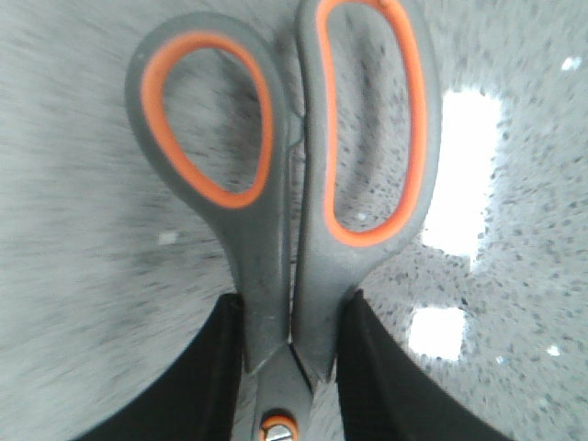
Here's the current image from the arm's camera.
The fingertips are 5.1 centimeters off the countertop.
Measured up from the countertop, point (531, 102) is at 0.0 centimeters.
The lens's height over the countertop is 16.2 centimeters.
